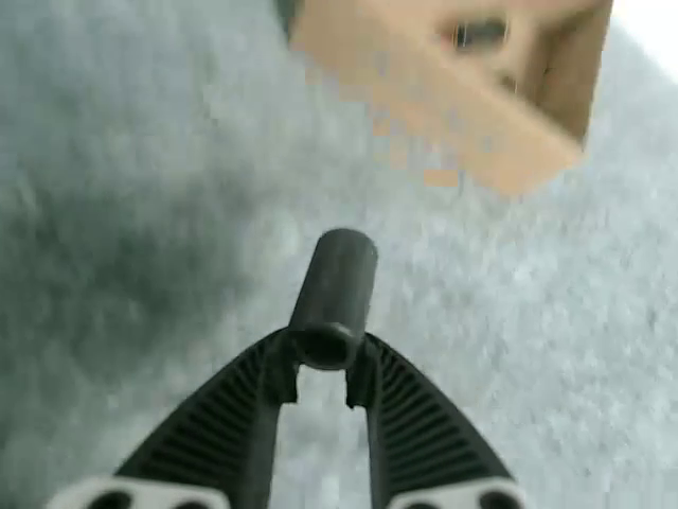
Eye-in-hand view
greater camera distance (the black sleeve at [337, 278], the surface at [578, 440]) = surface at [578, 440]
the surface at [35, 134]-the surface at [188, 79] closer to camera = surface at [35, 134]
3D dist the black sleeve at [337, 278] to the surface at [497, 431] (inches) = 6.1
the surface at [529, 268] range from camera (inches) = 10.8
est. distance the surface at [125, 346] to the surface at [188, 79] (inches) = 4.7
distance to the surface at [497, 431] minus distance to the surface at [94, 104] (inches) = 1.5
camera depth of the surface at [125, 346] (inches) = 6.8
